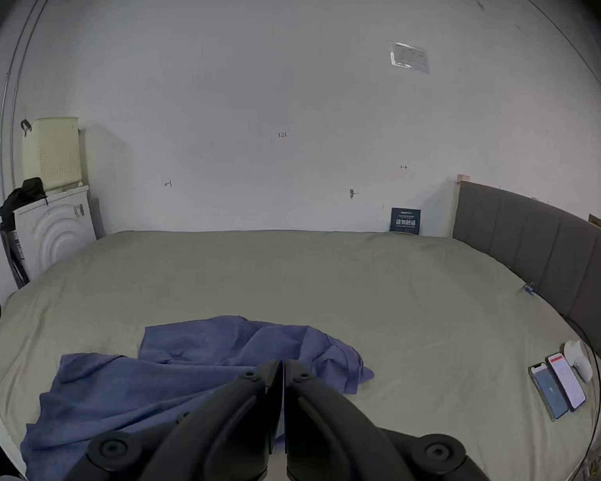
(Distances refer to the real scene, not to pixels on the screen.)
Between pixel (387,273) and pixel (451,148), what's the distance? 90 centimeters
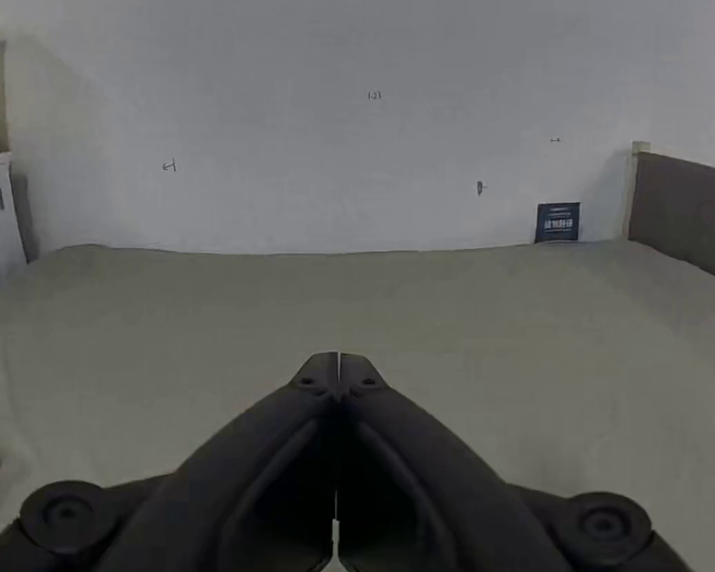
Between pixel (293,16) and pixel (190,179), what's the distance? 58 centimeters
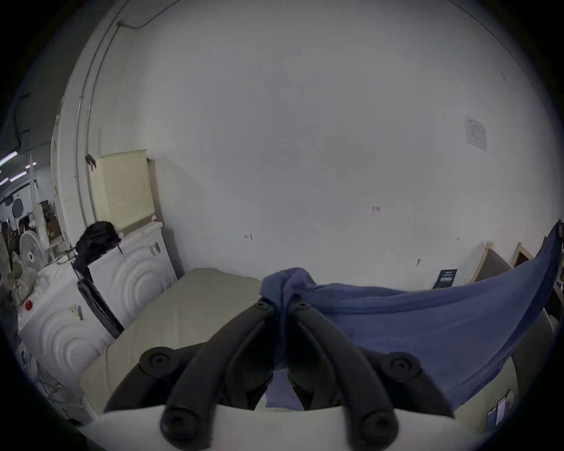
Between pixel (217,221) and pixel (200,252), what's the distance? 30 centimeters
